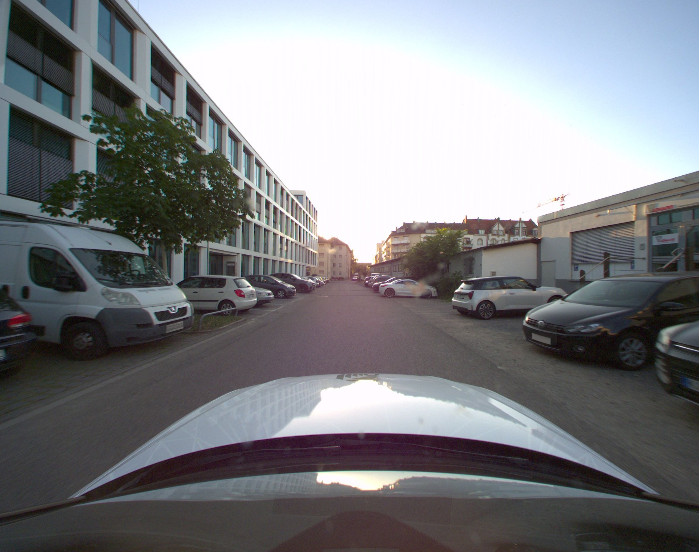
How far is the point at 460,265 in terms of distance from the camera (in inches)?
731

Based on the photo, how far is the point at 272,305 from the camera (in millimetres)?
13127

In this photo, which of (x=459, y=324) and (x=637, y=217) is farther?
(x=637, y=217)

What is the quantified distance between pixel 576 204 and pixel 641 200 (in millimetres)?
3947

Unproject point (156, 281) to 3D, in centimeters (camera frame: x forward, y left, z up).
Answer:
(584, 441, -16)

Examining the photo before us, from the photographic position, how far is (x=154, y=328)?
507 centimetres

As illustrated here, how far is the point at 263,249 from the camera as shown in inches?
1166

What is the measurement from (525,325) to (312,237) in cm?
5596

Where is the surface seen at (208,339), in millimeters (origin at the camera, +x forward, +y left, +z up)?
(6228, 3464, -1528)

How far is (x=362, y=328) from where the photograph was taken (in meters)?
7.43

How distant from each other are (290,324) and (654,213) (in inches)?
575

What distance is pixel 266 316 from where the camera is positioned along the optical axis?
9.83m

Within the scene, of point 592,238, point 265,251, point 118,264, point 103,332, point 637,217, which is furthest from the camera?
point 265,251

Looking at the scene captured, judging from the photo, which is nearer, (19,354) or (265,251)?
(19,354)

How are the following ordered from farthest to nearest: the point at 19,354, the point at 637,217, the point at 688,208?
the point at 637,217
the point at 688,208
the point at 19,354

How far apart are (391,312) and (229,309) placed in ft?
19.5

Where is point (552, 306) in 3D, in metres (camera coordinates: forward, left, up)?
(5.30, -4.01, -0.64)

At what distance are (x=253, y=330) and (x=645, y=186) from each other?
1581 cm

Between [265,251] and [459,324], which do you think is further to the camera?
[265,251]

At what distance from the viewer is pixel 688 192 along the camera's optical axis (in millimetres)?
9355

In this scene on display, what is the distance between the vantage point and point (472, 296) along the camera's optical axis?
8935mm

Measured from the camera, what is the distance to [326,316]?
32.2ft

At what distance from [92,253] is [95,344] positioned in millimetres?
2554
